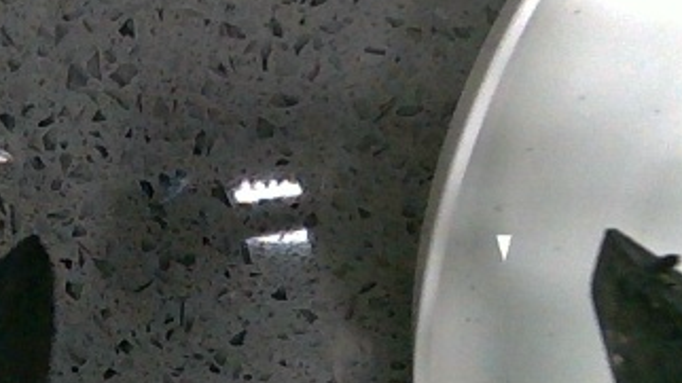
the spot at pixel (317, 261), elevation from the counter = 0 mm
